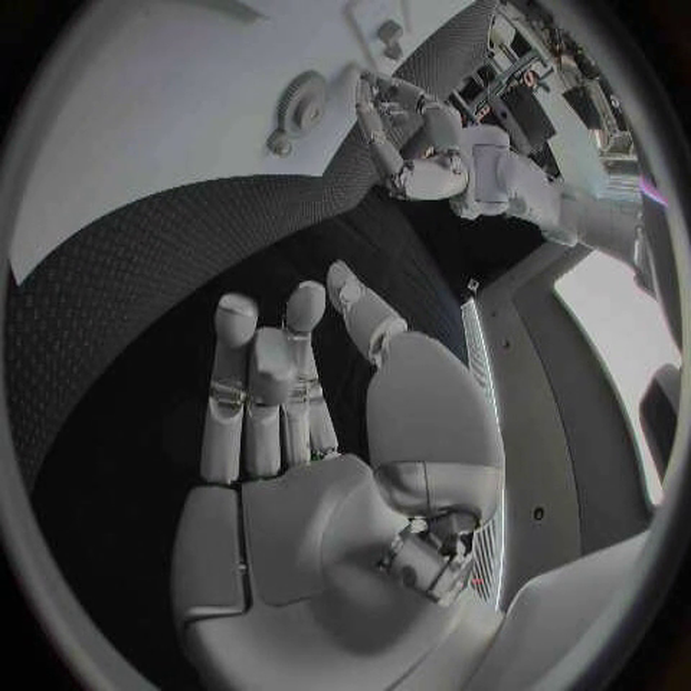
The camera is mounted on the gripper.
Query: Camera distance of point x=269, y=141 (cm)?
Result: 14.6
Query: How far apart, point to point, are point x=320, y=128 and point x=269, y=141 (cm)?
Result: 8.6
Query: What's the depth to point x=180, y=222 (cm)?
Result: 13.3
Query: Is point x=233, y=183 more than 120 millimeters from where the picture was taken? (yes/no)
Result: yes
